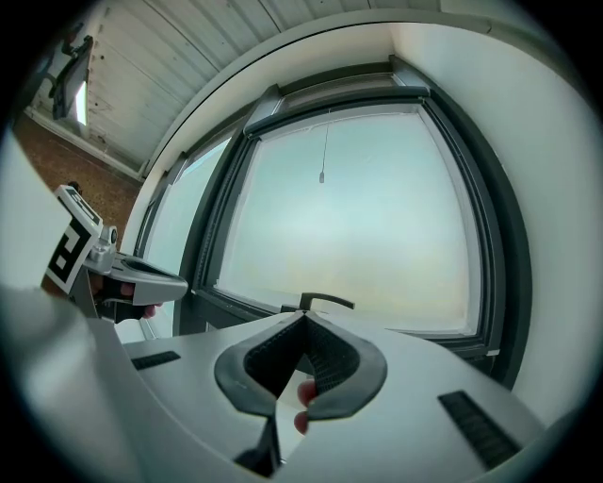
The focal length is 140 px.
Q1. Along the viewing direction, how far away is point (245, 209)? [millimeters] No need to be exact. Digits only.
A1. 536

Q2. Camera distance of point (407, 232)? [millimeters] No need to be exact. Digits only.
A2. 297

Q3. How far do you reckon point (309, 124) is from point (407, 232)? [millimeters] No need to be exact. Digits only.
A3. 613

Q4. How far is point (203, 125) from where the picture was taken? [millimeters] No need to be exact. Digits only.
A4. 1109

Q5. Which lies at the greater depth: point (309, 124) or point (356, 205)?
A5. point (309, 124)

